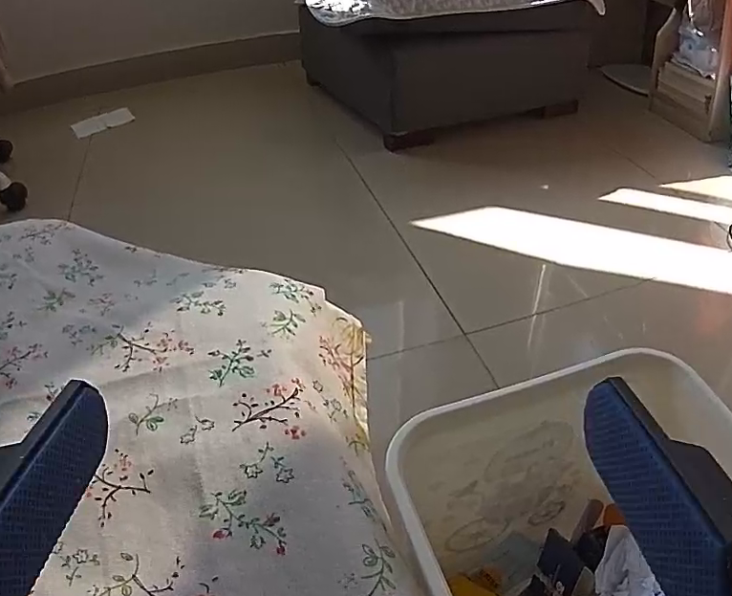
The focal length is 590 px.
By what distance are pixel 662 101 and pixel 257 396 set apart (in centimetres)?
142.4

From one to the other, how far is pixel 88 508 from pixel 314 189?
872mm

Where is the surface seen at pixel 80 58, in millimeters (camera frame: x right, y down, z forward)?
(-898, -727, 1584)

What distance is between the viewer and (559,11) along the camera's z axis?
111.0 cm

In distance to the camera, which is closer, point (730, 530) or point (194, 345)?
point (730, 530)

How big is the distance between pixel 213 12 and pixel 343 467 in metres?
1.684

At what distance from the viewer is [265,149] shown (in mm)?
1239

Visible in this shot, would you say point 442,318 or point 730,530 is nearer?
point 730,530

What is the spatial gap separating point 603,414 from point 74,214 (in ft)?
3.765

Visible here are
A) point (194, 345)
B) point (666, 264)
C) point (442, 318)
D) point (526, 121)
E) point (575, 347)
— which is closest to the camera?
point (194, 345)

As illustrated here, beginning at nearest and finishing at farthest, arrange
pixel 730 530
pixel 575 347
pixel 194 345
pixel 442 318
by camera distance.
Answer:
pixel 730 530 → pixel 194 345 → pixel 575 347 → pixel 442 318

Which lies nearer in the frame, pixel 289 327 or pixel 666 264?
pixel 289 327

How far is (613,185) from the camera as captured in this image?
1081 millimetres

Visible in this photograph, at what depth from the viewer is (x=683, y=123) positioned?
1.294 metres

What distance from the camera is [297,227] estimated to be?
0.997 m

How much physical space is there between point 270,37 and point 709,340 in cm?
153.4

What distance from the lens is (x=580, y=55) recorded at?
1.249m

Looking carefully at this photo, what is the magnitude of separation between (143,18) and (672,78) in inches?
60.34

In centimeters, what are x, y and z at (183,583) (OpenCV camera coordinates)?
(-8.8, 14.4, 25.9)

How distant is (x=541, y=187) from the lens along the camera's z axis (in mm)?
1076

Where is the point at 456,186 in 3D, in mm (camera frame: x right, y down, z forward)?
(172, -209, 1094)

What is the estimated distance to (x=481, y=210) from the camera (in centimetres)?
102.2

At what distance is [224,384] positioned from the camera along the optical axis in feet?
1.178
